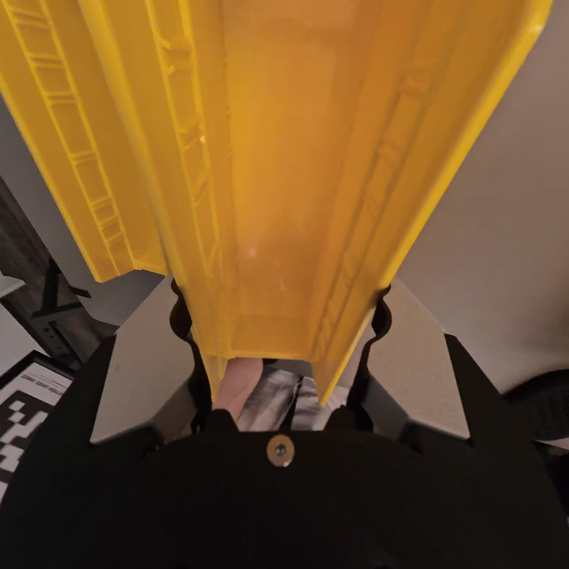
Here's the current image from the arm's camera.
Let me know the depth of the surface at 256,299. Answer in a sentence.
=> The z-distance from the camera to the surface at 256,299 is 263 millimetres.
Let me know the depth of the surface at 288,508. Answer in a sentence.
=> The z-distance from the camera to the surface at 288,508 is 43 millimetres.
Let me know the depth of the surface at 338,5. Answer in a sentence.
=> The z-distance from the camera to the surface at 338,5 is 131 millimetres.
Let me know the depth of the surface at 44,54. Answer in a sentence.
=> The z-distance from the camera to the surface at 44,54 is 187 millimetres.
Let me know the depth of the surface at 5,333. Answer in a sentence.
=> The z-distance from the camera to the surface at 5,333 is 2139 millimetres.
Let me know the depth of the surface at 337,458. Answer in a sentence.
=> The z-distance from the camera to the surface at 337,458 is 49 millimetres.
